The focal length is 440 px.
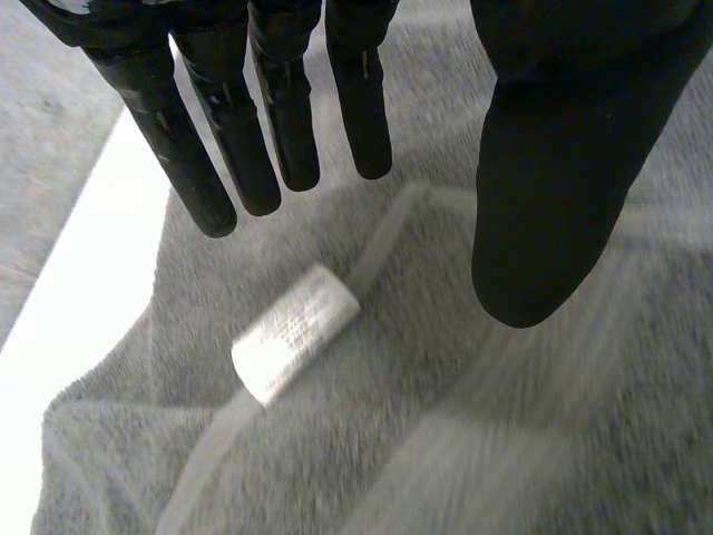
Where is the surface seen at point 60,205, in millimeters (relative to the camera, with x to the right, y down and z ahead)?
(-380, -84, 554)

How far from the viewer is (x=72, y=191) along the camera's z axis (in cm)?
56.6

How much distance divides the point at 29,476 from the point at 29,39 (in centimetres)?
51.6

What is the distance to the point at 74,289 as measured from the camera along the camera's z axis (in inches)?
18.25

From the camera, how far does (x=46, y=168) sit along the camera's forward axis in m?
0.545

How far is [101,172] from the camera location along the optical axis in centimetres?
56.7

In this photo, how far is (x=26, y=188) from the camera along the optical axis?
0.527 meters

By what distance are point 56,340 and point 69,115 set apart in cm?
31.8

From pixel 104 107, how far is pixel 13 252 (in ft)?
0.769

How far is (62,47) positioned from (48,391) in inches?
17.92

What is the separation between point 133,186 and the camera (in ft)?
1.624

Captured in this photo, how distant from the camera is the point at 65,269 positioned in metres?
0.497

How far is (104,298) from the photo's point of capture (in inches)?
16.59

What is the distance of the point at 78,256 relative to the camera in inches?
19.38

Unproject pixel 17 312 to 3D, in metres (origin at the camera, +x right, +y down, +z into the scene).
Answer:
(-0.398, 0.049, 0.507)

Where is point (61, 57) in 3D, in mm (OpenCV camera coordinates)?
(-390, -282, 572)
